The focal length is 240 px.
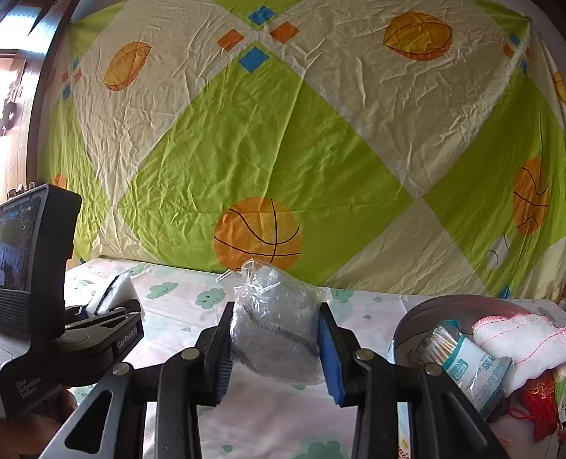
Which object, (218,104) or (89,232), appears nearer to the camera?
(218,104)

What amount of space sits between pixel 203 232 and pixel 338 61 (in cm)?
35.4

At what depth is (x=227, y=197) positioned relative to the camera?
0.361m

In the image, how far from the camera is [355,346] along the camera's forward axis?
79mm

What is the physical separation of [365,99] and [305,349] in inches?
13.04

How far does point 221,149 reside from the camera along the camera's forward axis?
0.344m

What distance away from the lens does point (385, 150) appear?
1.015ft

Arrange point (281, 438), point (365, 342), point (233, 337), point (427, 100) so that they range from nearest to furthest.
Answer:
point (233, 337)
point (281, 438)
point (365, 342)
point (427, 100)

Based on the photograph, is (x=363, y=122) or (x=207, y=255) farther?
(x=207, y=255)

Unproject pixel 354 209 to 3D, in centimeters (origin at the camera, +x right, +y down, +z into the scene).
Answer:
(10.6, -3.0, 34.2)

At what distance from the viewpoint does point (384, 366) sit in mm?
64

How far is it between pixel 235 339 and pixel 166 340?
20.5 cm

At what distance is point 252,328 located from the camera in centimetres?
9.6

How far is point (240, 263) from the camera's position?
1.317 feet

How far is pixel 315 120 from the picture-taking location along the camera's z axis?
0.313m

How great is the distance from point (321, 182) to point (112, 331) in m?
0.306

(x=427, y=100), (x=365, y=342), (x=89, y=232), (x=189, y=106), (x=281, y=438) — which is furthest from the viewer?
(x=89, y=232)

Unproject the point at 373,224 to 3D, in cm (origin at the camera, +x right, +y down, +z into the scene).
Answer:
(13.9, -1.0, 34.9)

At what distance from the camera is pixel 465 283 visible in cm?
34.4

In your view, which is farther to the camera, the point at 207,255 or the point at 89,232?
the point at 89,232

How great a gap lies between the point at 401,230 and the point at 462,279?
17.1cm

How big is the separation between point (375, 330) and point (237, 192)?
0.929 ft

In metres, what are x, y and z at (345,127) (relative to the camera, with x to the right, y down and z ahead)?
(0.089, -0.146, 0.308)
